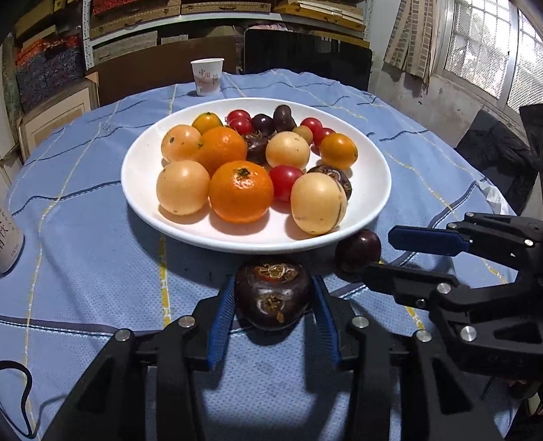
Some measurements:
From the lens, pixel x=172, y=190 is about 13.6 centimetres away.
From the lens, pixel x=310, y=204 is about 12.9 centimetres away.
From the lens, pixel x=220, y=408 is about 8.1 centimetres away.
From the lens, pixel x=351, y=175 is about 21.4 centimetres away.
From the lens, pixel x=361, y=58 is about 120.9 centimetres away.
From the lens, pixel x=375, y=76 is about 134.7 centimetres away.
